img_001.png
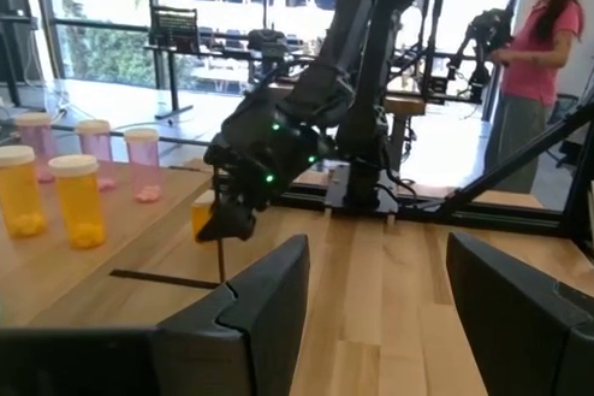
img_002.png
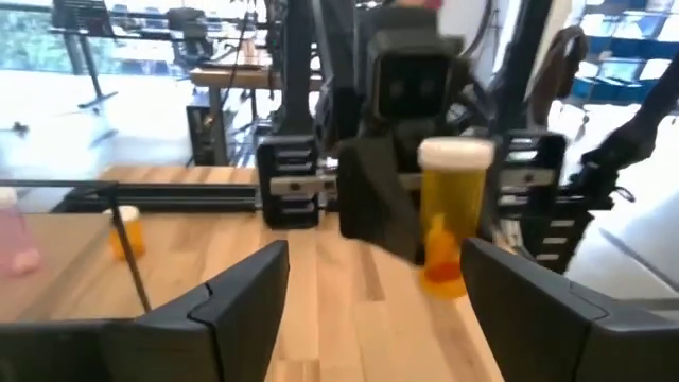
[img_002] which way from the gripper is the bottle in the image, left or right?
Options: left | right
left
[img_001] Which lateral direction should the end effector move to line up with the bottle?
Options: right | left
left
